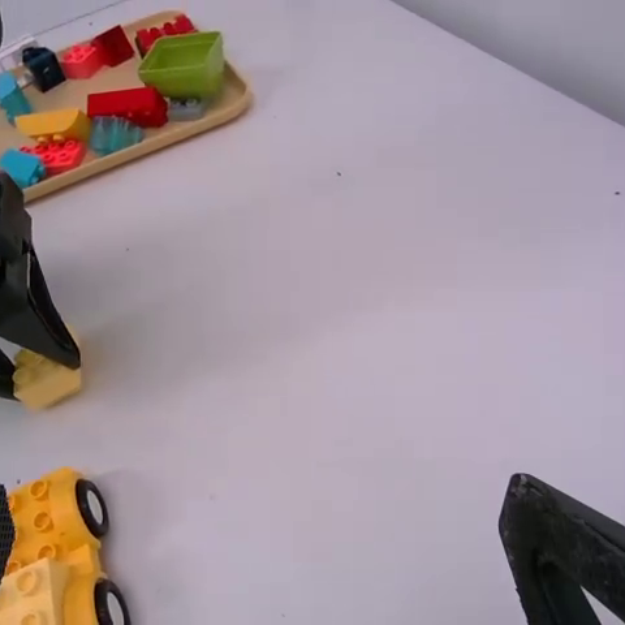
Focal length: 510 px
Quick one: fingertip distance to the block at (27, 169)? 404 millimetres
